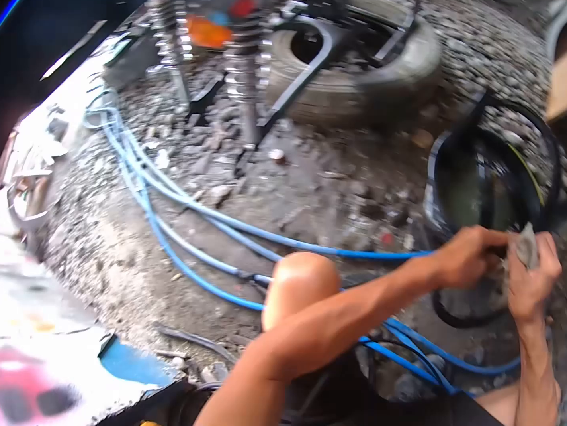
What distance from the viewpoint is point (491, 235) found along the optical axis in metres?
0.227

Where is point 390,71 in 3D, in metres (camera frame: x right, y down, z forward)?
(0.248, -0.357, 0.488)

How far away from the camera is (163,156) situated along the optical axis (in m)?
0.835

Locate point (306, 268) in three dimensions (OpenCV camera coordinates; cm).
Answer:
(3.0, 7.2, 31.3)

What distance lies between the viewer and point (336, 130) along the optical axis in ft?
2.143

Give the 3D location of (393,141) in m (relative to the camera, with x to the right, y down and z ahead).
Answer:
(0.304, -0.206, 0.619)

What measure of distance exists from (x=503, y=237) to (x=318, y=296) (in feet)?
0.872

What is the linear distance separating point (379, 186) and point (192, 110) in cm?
50.3

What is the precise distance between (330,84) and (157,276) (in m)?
0.733

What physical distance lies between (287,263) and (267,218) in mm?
319

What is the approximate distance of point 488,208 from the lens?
326 millimetres

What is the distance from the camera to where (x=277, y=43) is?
2.099ft

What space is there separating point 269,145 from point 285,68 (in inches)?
9.34

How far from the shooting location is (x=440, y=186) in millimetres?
391

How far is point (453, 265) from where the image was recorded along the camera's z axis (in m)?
0.228

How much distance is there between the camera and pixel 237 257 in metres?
0.625

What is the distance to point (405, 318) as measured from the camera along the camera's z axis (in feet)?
1.680

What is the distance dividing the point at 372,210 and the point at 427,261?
34.9cm
